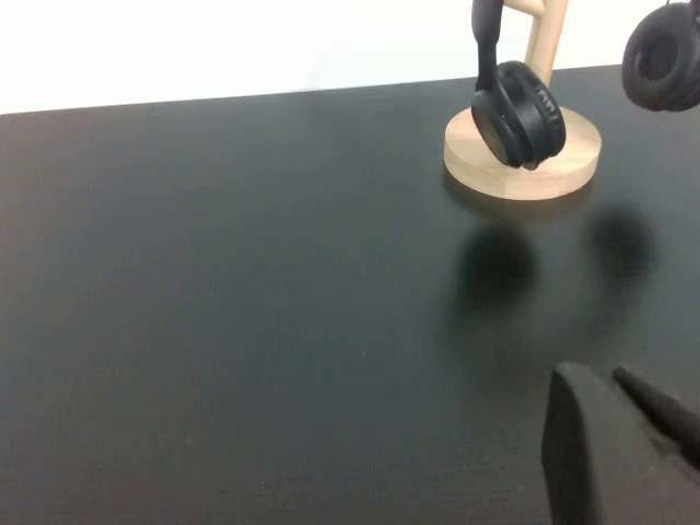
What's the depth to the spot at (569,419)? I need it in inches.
About 4.0 in from the camera.

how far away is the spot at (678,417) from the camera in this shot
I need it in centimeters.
Roughly 9.3 cm.

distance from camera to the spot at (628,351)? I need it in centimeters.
That's 34.2 cm.

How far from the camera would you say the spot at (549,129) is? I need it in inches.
It's 17.9 in away.

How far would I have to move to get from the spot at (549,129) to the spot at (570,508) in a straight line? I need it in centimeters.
About 39.0 cm, straight-line.

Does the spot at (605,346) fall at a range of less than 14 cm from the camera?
No.

